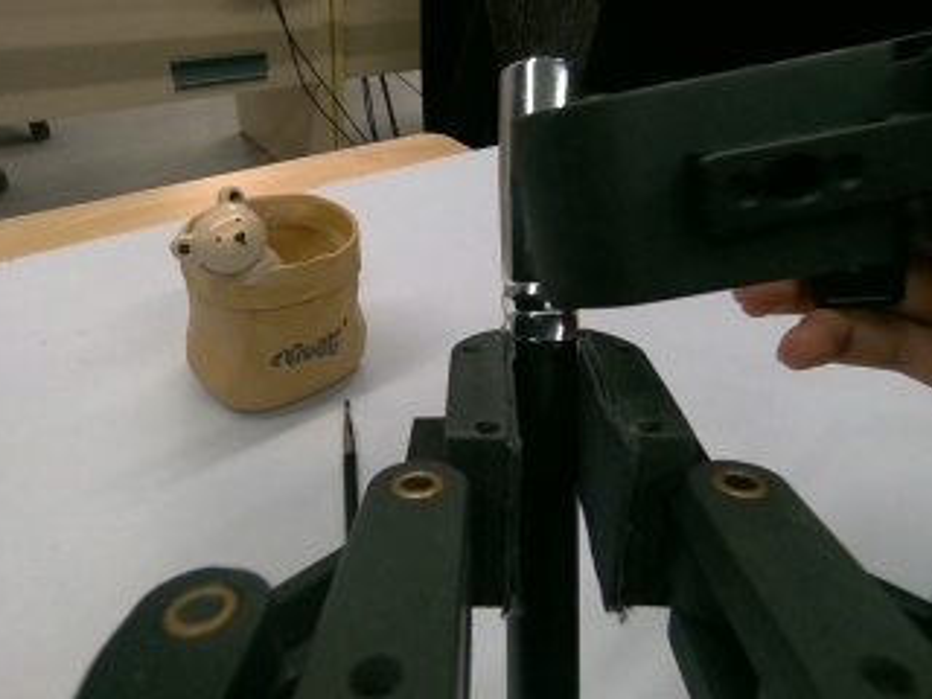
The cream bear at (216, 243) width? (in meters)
I'd put it at 0.032 meters.
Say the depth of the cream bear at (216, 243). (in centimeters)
Looks like 23.5 centimeters.
